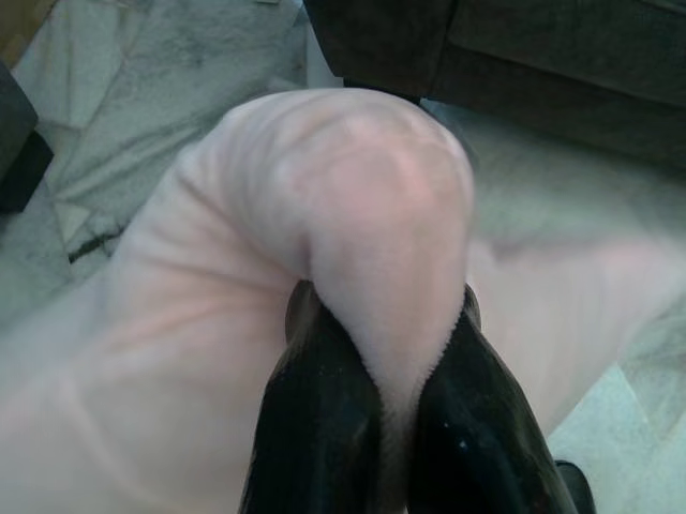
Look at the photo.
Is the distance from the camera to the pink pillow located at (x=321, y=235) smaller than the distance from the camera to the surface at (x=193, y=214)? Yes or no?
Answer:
Yes.
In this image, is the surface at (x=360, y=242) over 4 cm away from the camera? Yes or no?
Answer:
Yes.
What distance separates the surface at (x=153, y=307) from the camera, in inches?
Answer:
4.8 in.
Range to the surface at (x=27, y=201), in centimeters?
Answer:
78.5 cm.
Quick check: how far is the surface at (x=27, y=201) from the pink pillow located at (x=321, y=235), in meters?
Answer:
0.923 m.
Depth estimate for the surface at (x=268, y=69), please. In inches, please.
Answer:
34.1 in.
